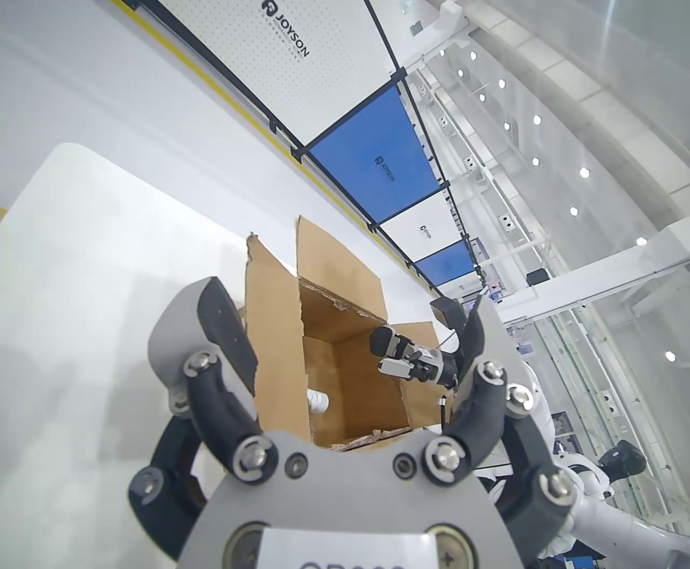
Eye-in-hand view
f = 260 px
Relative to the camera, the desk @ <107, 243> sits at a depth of 0.32 metres.
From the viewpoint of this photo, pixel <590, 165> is 4.78 metres away.
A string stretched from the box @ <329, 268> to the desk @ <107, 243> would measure 0.32 metres.
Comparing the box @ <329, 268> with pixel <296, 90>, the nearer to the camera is the box @ <329, 268>.
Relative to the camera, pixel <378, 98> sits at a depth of 2.13 metres.
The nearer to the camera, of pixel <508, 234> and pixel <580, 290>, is pixel <580, 290>.
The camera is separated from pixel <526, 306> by 5.41 metres.
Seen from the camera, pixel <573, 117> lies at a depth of 4.68 metres.
